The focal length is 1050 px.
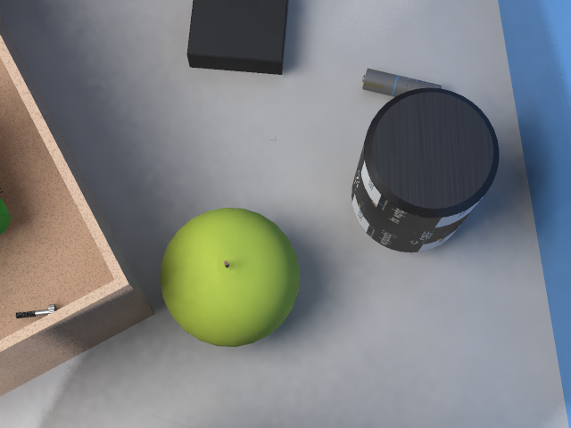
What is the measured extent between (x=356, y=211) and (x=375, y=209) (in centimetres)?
5.8

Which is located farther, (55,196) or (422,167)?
(55,196)

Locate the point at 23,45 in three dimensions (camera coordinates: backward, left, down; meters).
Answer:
(-0.700, 0.174, -0.113)

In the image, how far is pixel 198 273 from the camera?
59.1cm

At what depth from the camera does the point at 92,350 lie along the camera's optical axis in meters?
0.655

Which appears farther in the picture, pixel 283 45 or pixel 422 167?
pixel 283 45

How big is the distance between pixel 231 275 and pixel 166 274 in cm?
4.3

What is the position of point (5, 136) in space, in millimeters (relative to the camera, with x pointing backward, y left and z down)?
(-683, 182, -50)

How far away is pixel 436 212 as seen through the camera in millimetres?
565

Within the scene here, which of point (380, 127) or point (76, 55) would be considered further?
point (76, 55)

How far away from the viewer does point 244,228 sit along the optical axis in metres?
0.601

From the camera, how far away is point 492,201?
2.225 feet

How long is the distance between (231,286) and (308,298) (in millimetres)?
88

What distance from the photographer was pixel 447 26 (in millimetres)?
705

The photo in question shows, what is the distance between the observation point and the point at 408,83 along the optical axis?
681mm

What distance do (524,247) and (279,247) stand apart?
0.555ft

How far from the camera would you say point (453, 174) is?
568 millimetres
